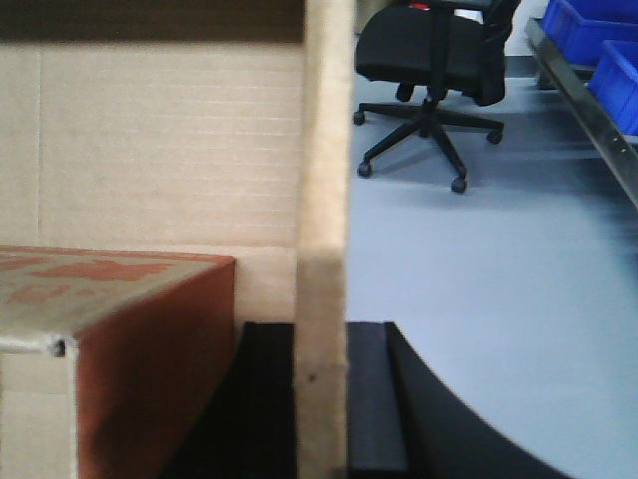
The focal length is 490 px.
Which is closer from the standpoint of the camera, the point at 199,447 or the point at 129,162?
the point at 199,447

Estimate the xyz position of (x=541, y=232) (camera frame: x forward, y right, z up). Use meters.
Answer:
(1.497, 0.673, -0.026)

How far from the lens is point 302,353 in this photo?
76 millimetres

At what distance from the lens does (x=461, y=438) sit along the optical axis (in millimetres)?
67

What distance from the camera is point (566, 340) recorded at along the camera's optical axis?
4.028 feet

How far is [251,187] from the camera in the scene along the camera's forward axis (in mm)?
256

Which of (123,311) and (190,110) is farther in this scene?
(190,110)

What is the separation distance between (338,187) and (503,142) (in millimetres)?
1864

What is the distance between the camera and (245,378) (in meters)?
0.09

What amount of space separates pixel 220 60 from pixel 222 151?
0.05 metres

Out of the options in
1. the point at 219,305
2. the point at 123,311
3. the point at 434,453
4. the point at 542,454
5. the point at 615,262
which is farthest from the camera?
the point at 615,262

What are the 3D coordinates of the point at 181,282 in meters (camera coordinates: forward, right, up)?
(0.180, -0.050, -0.022)

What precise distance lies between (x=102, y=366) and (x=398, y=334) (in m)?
0.09

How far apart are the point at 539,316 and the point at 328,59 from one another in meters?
1.35

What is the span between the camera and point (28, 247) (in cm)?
25.4

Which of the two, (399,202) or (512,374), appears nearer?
(512,374)

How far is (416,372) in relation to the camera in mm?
87

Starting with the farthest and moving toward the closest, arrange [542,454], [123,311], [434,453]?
[542,454] → [123,311] → [434,453]

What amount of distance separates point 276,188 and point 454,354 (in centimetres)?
104.6

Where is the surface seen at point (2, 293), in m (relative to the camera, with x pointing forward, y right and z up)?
(0.139, -0.089, -0.020)

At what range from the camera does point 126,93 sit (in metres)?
0.25

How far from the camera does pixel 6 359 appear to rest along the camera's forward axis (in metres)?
0.22

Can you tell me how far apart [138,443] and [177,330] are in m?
0.04
